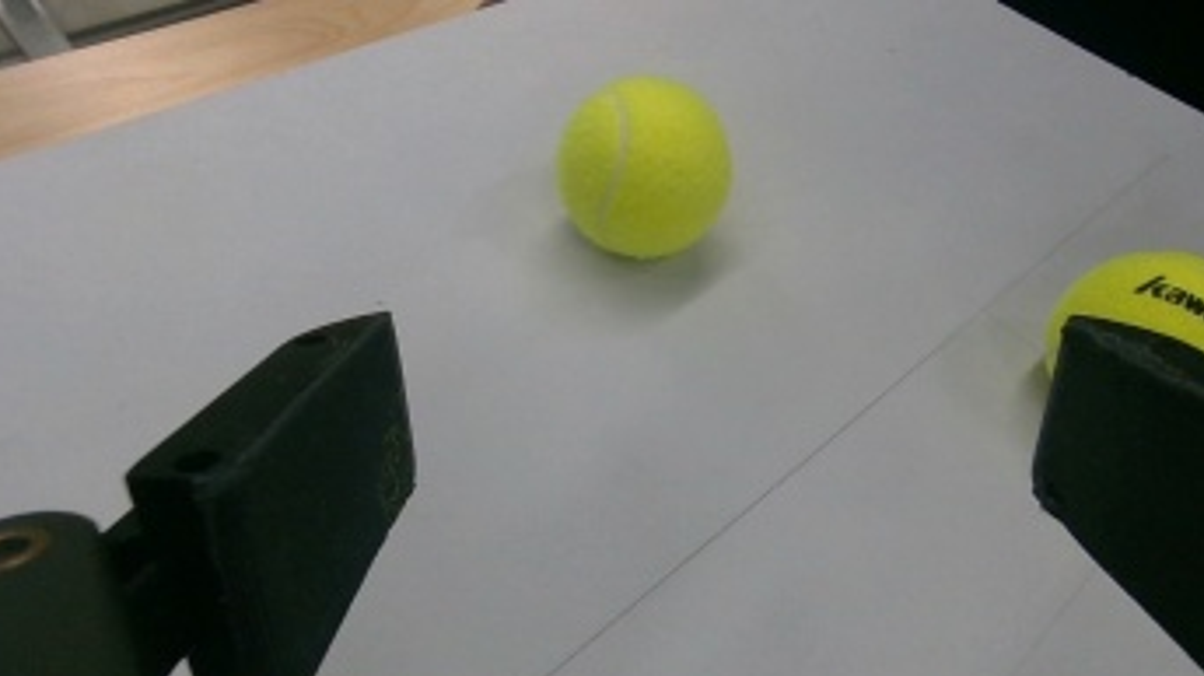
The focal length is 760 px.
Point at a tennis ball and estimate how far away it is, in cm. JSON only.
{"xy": [642, 155], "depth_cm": 26.2}
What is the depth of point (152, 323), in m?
0.262
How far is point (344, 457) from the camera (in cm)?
8.3
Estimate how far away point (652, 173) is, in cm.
26.4
